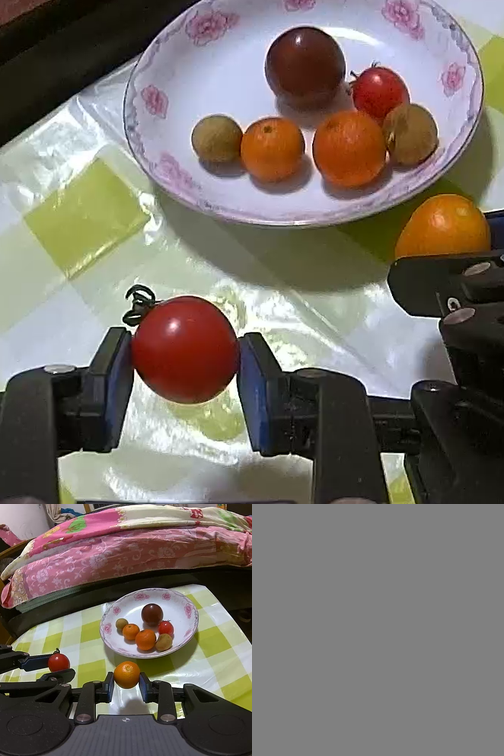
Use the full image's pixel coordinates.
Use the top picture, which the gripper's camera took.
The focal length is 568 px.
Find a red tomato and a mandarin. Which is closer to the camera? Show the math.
Red tomato: at (186, 349), depth: about 14.0 cm
Mandarin: at (442, 227), depth: about 16.0 cm
Compare the depths: 14.0 < 16.0
Closer to the camera: red tomato
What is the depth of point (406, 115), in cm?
24.1
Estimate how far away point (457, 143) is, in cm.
22.4
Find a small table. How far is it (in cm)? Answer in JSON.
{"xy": [73, 209], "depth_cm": 30.3}
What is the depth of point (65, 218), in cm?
30.2
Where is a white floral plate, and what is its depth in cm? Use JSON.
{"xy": [180, 63], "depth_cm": 32.0}
